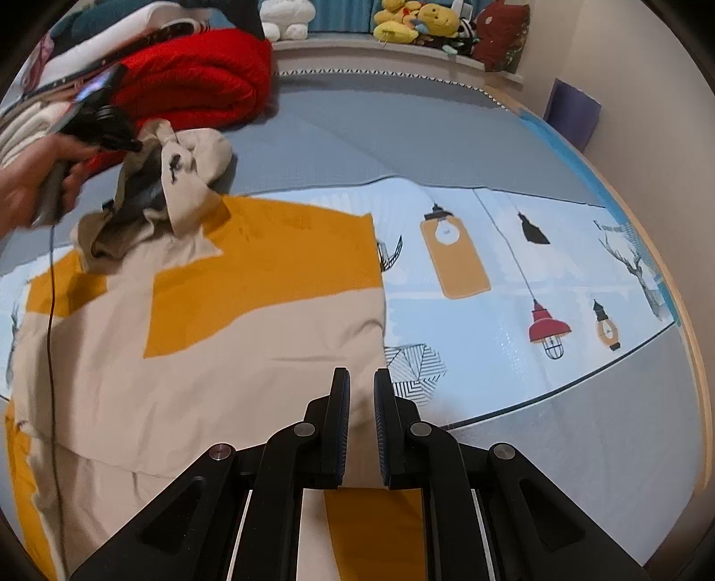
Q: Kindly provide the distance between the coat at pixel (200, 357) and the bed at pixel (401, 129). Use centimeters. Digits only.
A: 53.5
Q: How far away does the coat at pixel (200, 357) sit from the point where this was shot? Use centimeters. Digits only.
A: 20.7
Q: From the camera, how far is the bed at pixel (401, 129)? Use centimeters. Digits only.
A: 47.9
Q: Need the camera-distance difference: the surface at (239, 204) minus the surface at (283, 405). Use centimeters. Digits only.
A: 12.0
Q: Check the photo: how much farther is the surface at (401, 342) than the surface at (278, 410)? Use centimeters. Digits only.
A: 5.3
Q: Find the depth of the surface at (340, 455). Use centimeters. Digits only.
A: 7.2
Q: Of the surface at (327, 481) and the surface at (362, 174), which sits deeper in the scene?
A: surface at (362, 174)
